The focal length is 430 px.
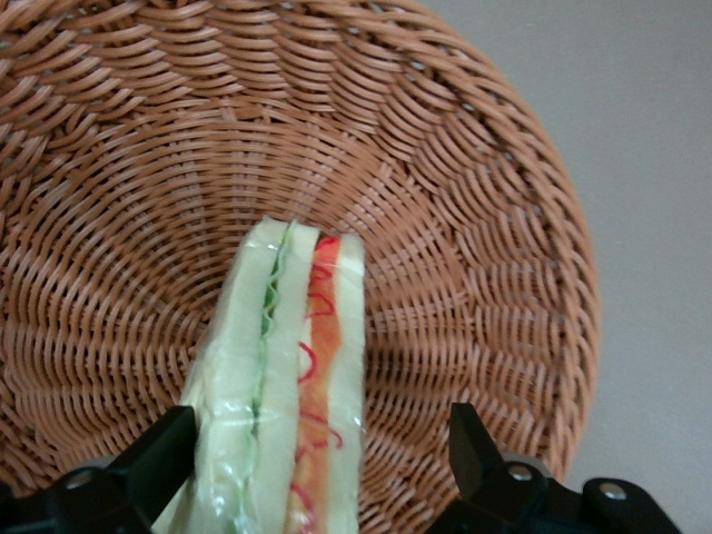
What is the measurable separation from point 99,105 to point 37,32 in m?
0.03

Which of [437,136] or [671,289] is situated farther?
[671,289]

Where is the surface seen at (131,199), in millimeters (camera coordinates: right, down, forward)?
(-98, -31, 184)

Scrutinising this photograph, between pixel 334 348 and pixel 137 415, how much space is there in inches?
4.62

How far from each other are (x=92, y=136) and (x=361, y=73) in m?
0.11

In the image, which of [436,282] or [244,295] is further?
[436,282]

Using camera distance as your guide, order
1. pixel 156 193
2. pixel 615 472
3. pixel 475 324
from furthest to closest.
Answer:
pixel 615 472
pixel 475 324
pixel 156 193

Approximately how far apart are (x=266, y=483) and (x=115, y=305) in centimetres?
11.6

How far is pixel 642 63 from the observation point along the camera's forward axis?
206mm

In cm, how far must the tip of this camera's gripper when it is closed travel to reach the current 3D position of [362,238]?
7.8

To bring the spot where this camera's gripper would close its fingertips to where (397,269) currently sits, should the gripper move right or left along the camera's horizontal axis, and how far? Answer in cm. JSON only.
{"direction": "right", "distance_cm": 3.0}

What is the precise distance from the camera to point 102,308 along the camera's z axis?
0.624 feet

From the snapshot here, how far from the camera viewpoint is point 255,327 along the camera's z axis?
0.14 meters

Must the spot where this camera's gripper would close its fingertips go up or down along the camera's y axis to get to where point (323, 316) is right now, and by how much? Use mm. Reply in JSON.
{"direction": "up", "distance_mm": 37}

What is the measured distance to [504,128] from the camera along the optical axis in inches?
5.97

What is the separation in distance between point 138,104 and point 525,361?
195 mm

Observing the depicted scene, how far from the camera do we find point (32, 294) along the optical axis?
0.614 ft

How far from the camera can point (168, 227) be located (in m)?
0.19

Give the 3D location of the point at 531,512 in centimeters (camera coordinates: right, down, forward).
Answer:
(3.7, 5.1, 9.2)

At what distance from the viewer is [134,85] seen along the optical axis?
0.542 ft

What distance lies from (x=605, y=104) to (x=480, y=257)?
100 mm

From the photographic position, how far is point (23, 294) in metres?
0.19

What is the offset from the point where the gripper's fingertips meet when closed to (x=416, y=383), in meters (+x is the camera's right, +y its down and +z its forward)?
(0.041, 0.003, 0.051)

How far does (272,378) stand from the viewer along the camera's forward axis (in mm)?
137

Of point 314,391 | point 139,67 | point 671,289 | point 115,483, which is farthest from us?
point 671,289

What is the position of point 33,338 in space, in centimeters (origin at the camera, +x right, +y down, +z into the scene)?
(-14.4, 2.9, 19.0)

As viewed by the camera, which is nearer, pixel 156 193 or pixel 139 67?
pixel 139 67
